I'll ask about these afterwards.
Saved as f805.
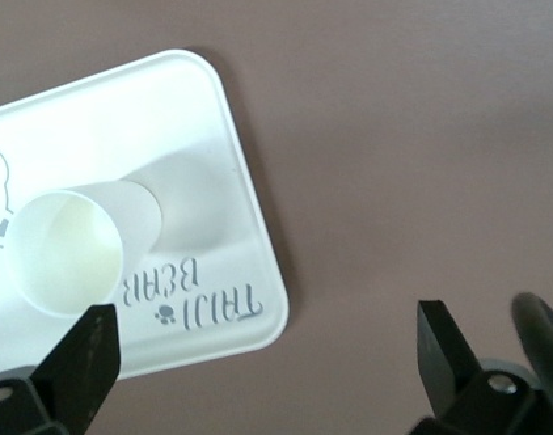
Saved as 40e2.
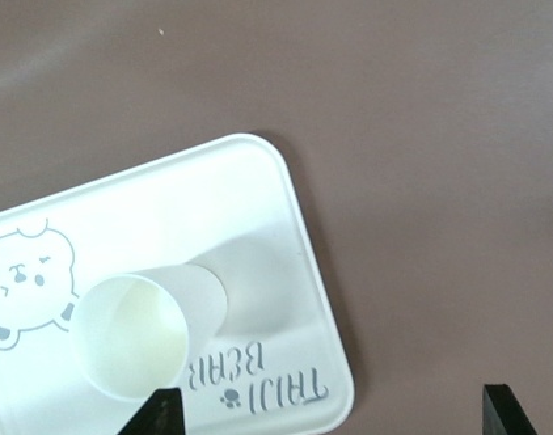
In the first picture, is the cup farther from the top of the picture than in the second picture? No
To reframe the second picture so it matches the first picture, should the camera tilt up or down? Down
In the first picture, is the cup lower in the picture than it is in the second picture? No
